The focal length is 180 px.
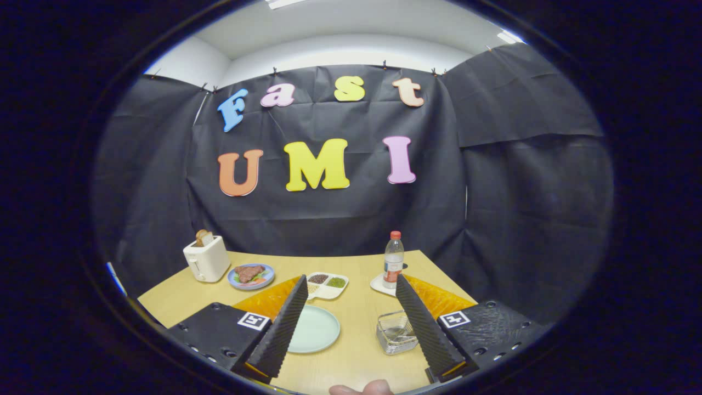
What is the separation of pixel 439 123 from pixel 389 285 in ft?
3.28

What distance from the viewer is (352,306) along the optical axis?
43.2 cm

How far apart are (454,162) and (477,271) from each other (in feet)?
2.41

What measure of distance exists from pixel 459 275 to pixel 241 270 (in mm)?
1190

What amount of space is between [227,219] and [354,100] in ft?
3.61

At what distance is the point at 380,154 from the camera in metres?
0.91

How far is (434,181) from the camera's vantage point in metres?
0.92

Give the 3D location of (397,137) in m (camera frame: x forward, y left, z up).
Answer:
(0.896, -0.228, 0.406)

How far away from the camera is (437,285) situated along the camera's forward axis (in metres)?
0.50

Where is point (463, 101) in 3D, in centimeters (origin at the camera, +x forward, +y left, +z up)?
(71.7, -62.6, 67.4)

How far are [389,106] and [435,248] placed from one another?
99.8 cm

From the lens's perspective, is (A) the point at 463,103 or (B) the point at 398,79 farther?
(B) the point at 398,79

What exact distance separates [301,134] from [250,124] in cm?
35.3

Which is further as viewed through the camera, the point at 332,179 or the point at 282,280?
the point at 332,179

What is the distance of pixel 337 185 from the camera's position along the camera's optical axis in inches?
35.95

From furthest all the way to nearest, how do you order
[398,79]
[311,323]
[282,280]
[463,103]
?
[398,79] > [463,103] > [282,280] > [311,323]

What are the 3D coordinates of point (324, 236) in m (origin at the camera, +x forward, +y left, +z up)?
(0.937, 0.171, -0.215)

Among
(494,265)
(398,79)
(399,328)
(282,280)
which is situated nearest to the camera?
(399,328)

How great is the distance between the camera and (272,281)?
55.4cm

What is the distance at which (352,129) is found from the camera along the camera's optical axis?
87.9 cm

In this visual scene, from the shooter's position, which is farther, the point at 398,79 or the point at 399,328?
the point at 398,79

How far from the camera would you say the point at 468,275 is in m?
0.81

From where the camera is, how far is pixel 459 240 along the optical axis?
2.985 feet
